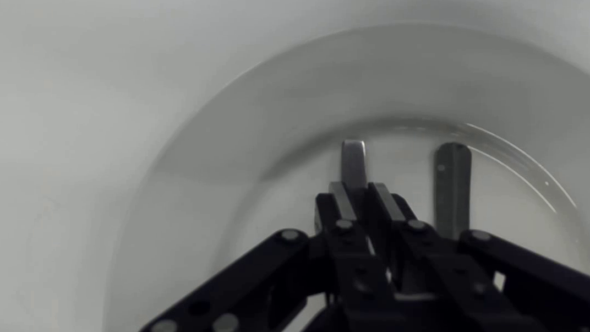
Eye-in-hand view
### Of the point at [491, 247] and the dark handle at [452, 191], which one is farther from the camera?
The dark handle at [452, 191].

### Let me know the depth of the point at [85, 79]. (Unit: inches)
About 7.4in.

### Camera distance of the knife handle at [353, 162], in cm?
About 17.3cm.

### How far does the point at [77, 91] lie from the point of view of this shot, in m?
About 0.189m.

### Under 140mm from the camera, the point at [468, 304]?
Yes.

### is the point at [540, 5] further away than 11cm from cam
Yes.

